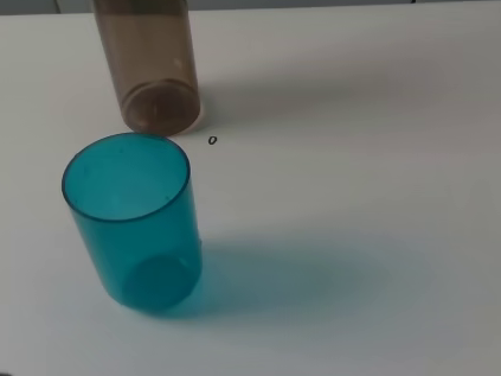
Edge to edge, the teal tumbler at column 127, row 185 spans 6.2 centimetres.
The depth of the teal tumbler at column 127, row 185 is 44.1 centimetres.
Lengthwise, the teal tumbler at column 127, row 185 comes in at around 10.7 centimetres.
